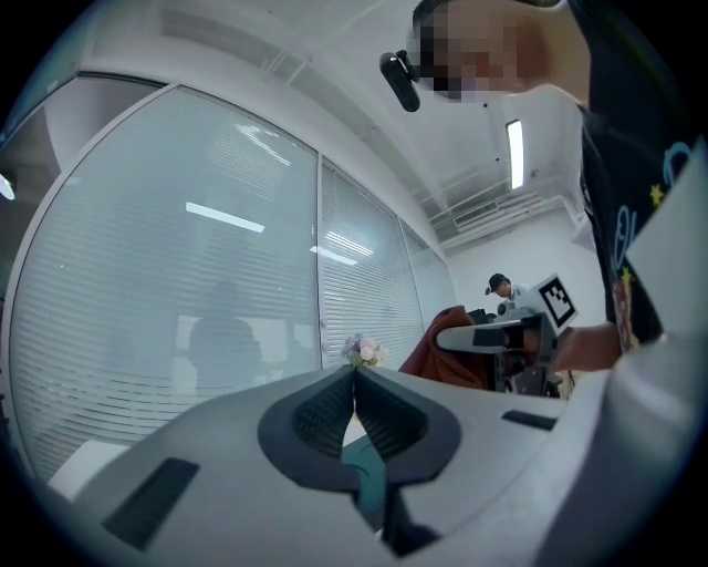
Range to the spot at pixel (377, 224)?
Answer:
131.6 centimetres.
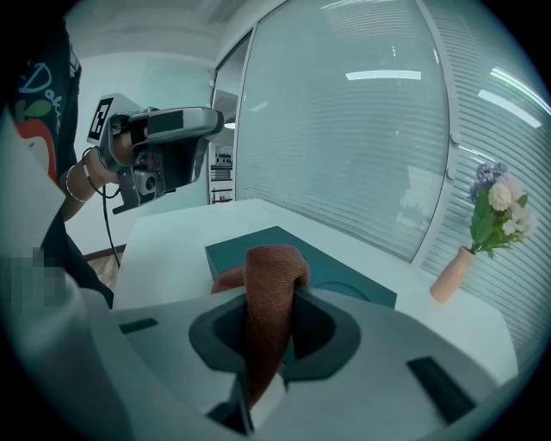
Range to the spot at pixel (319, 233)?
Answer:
41.7 centimetres.
